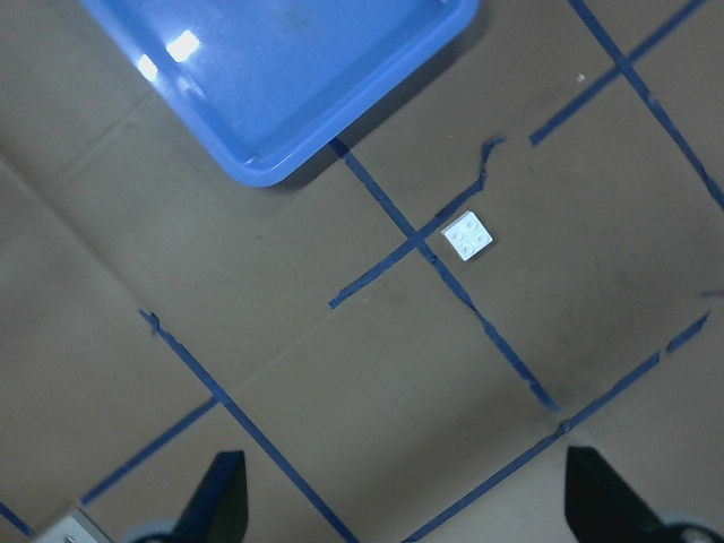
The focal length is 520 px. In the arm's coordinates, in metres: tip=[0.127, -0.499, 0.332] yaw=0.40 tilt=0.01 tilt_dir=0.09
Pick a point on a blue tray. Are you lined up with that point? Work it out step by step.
Blue tray: at (265, 78)
Spot straight below the gripper: (374, 298)
Offset right in the image ~ -0.093 m
Offset up in the image ~ 0.200 m
Image right, in the arm's axes = (cos(yaw), sin(yaw)) = (cos(0.40), sin(0.40)) = (0.921, 0.389)
Image up, in the arm's axes = (-sin(yaw), cos(yaw)) = (-0.389, 0.921)
Move = offset right * image right + offset up * image up = -0.093 * (0.921, 0.389) + 0.200 * (-0.389, 0.921) = (-0.163, 0.148) m
Target = tip + move = (0.127, -0.499) + (-0.163, 0.148) = (-0.036, -0.351) m
Length of the move = sqrt((-0.163)**2 + 0.148**2) = 0.220 m
Lined up (within 0.02 m)? 0.220 >= 0.02, so no
